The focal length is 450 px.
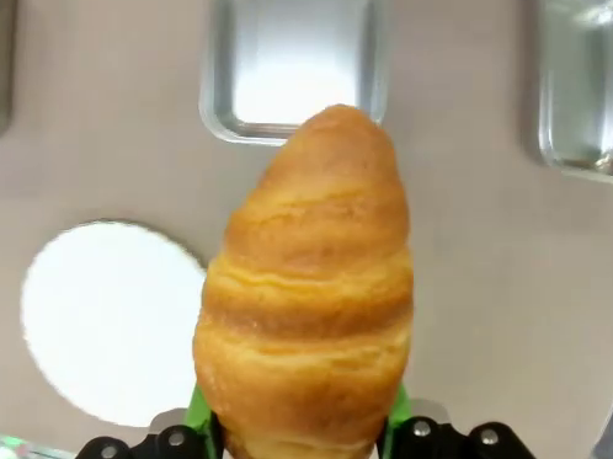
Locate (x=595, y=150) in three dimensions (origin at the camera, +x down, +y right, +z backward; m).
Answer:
(-0.081, 0.285, -0.370)

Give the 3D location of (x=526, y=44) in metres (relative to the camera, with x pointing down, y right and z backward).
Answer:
(-0.170, 0.202, -0.349)

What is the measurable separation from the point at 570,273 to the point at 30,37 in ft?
1.920

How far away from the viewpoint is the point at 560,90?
358 millimetres

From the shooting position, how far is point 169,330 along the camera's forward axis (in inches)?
15.83

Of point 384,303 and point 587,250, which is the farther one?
point 587,250

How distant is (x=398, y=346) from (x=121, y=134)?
34.3 cm

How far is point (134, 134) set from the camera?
1.209 ft

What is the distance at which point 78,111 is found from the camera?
0.363 metres

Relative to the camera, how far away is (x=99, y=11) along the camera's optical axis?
0.342 m

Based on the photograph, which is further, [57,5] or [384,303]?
[57,5]

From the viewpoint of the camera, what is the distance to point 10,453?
596 millimetres

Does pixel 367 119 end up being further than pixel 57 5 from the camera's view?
No

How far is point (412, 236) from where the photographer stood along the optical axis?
1.279 ft

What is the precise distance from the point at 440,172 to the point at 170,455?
339 mm

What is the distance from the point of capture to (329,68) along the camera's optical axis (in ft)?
1.175

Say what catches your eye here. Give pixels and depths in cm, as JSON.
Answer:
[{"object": "bread", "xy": [307, 309], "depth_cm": 9.8}, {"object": "steel tray", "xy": [294, 44], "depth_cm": 35.3}]

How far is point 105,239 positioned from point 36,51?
0.200 m
